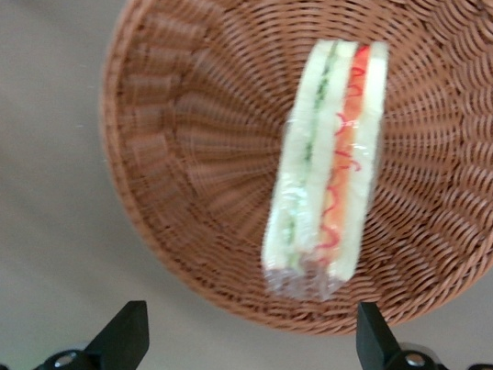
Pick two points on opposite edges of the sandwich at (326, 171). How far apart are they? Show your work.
Physical size ≈ 15.3 cm
Endpoints: (302, 298), (352, 42)
Size in the image = √((352 − 302)² + (298 − 42)²) = 261 px
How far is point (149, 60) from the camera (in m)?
0.25
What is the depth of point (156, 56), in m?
0.25
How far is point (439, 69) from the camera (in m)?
0.24
